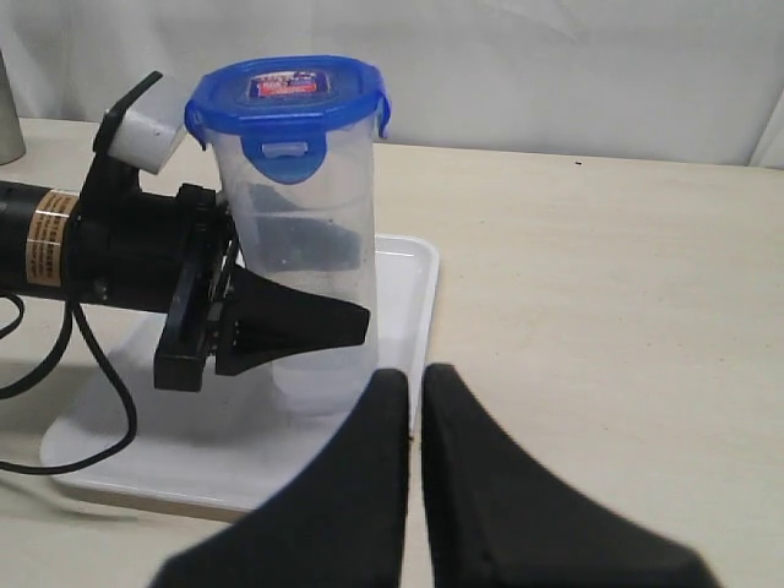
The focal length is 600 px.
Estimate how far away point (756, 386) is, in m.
0.383
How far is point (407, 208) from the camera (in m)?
0.574
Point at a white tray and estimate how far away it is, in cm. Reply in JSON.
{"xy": [222, 447], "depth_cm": 34.0}
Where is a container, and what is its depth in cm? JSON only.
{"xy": [289, 123], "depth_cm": 24.2}
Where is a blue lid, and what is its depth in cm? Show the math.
Position in the image: (276, 98)
Edge pixels: (186, 124), (388, 115)
Span in the image = sqrt((388 - 186)^2 + (124 - 115)^2) = 202 px
Real span: about 8.7 cm
Distance = focal length * real span / span in the image = 600 * 8.7 / 202 = 25.8 cm
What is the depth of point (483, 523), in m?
0.063
